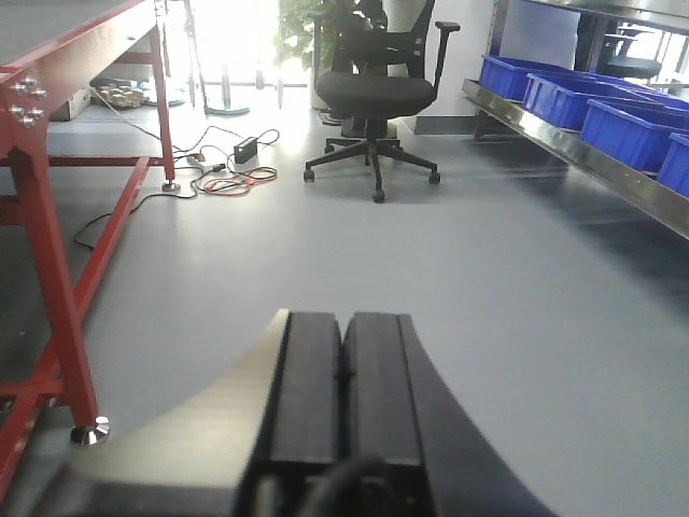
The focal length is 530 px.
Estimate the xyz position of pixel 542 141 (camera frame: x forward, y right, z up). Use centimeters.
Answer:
(220.9, 86.7, 38.1)

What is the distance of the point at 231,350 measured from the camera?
55.67 inches

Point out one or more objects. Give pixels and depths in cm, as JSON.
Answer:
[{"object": "grey floor", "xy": [517, 269], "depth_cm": 185.3}]

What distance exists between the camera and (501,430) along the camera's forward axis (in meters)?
1.222

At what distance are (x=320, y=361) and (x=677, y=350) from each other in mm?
1749

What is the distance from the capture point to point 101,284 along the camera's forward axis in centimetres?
164.9

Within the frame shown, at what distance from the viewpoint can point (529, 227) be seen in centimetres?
214.6

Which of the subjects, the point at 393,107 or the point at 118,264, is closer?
the point at 118,264

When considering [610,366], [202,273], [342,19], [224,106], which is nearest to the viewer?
[610,366]

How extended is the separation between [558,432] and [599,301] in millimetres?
641

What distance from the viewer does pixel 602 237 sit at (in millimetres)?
2117

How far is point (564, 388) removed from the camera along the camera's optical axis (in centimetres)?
135.3

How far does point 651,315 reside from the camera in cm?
166.7

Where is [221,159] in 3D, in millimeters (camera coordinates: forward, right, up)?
(2582, -534, 359)

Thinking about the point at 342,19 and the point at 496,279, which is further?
the point at 342,19

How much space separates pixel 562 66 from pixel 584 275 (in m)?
1.540

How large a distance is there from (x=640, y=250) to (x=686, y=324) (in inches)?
18.64

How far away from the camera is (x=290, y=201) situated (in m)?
2.235
